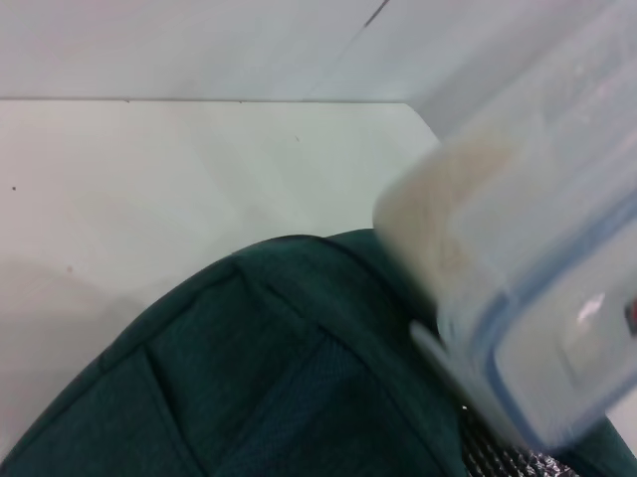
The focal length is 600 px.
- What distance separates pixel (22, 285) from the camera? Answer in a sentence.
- Relative to the camera, pixel (22, 285) sits at a depth of 32.3 cm.
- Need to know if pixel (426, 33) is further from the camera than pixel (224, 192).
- yes
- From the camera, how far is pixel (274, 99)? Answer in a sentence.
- Along the camera's viewing axis, pixel (274, 99) is 60.9 cm out.
